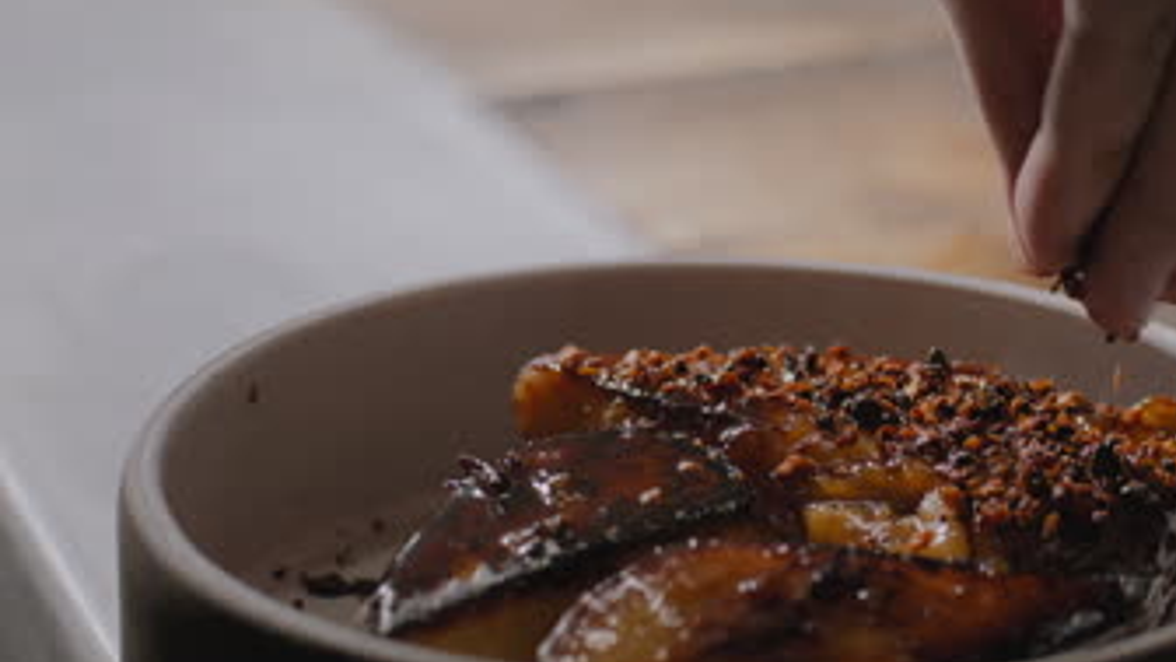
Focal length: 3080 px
**i need the depth for the caramelized sweet potato slice seen at (x=813, y=614)
Roughly is fine. Don't use digits.**
three hundred seventy-nine millimetres

**Please tell me the depth of the food in bowl as seen from the camera. Roughly is fine. Don't use digits.**
four hundred eighteen millimetres

